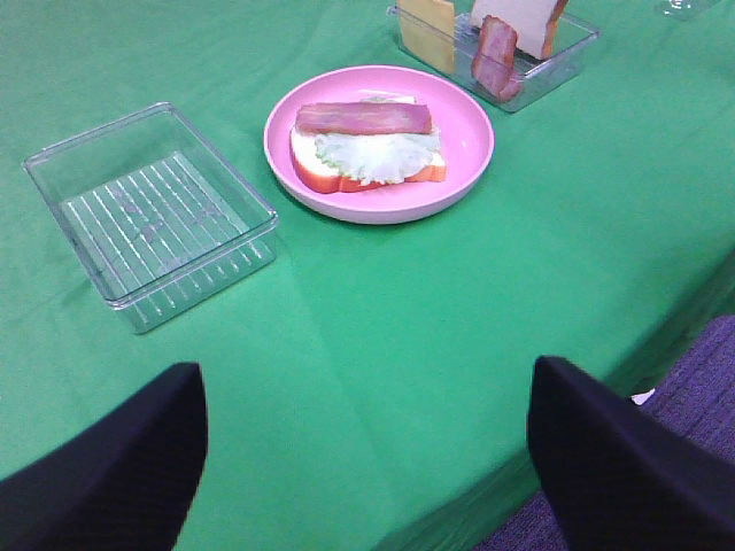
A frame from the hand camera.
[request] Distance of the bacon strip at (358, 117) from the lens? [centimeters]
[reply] ~53.5 centimeters.
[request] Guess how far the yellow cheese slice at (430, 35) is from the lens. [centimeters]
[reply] ~61.6 centimeters.
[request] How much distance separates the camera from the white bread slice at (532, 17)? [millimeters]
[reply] ~628 millimeters.
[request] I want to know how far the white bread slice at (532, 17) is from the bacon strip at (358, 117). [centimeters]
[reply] ~24.8 centimeters.
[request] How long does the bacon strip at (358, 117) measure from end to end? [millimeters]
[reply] ~126 millimeters.
